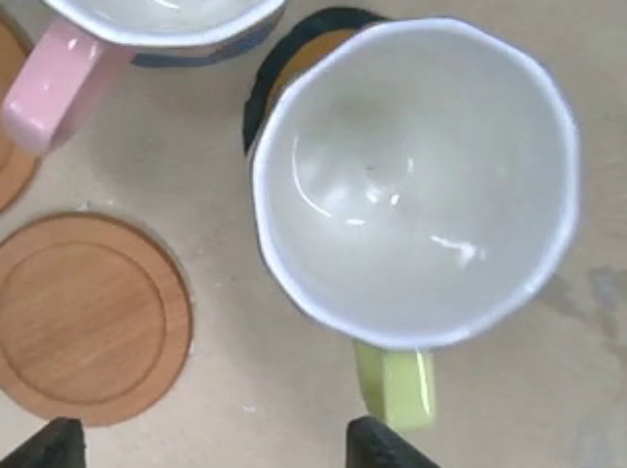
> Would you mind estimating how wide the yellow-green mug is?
About 81 millimeters across.
